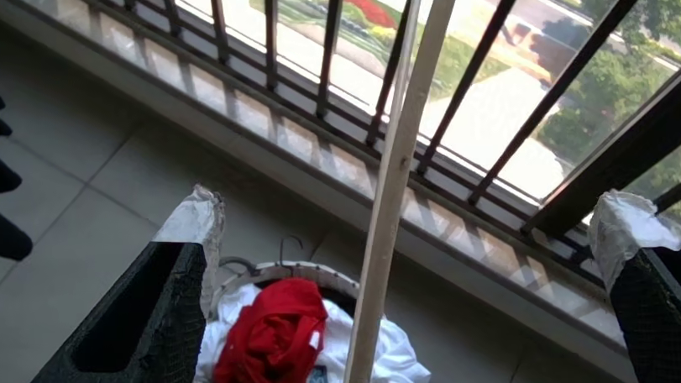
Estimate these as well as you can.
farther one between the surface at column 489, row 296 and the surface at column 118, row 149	The surface at column 118, row 149
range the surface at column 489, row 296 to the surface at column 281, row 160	0.58m
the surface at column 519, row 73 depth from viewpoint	0.86m
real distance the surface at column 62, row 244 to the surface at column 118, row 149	0.28m
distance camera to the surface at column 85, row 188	1.42m
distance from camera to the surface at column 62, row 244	1.36m
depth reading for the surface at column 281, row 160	1.27m
